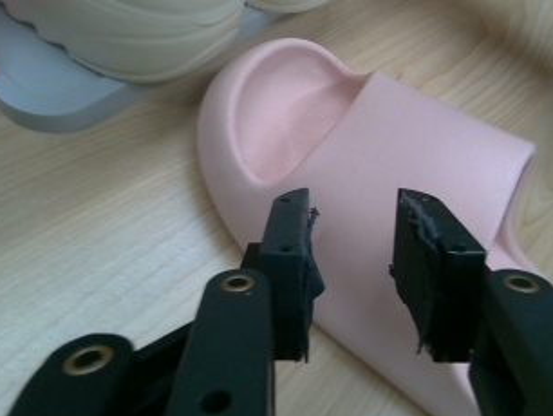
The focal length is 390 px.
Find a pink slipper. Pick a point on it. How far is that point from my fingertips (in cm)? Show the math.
Where the fingertips would meet: pixel (349, 224), depth ≈ 11.2 cm
Pink slipper: pixel (290, 85), depth ≈ 19.4 cm
Forward = object depth - fingertip depth = 19.4 - 11.2 = 8.2 cm
Right of the fingertips ≈ -2.2 cm
Down from the fingertips ≈ -6.7 cm
Total distance = sqrt(forward^2 + right^2 + down^2) = sqrt(8.2^2 + (-2.2)^2 + (-6.7)^2) = 10.8 cm
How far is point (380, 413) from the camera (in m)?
0.168
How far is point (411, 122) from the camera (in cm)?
15.3
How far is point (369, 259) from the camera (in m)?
0.142
